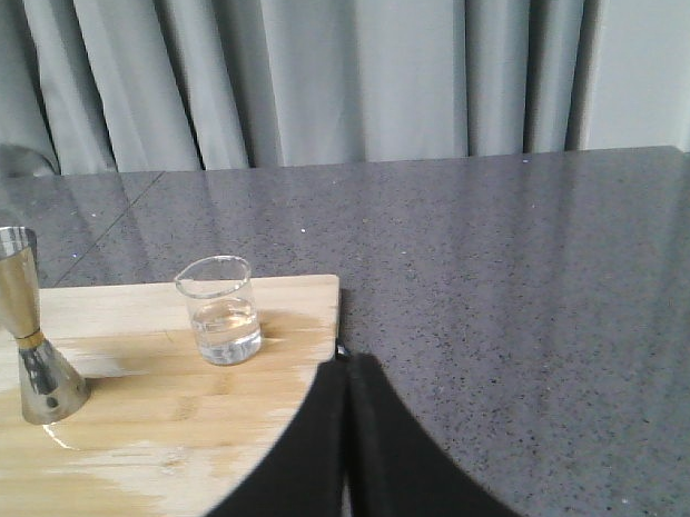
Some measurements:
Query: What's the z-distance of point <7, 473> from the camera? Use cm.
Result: 31.0 cm
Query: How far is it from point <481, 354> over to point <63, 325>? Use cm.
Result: 32.0 cm
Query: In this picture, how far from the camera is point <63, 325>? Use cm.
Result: 43.2 cm
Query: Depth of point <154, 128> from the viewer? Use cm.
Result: 73.8 cm
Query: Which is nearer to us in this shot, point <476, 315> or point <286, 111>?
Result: point <476, 315>
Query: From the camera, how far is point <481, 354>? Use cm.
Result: 38.7 cm
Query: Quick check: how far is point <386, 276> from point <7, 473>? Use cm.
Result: 30.6 cm
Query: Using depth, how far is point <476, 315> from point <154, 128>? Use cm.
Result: 52.4 cm
